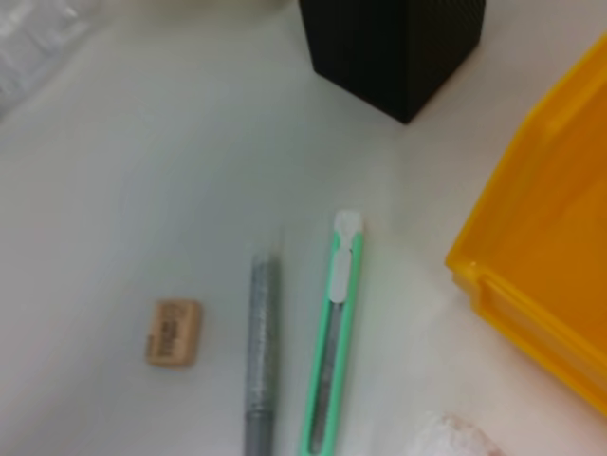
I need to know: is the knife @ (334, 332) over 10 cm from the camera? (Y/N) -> Y
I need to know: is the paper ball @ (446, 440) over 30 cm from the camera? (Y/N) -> N
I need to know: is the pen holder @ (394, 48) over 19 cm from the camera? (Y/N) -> Y
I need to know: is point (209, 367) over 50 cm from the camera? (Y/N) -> N
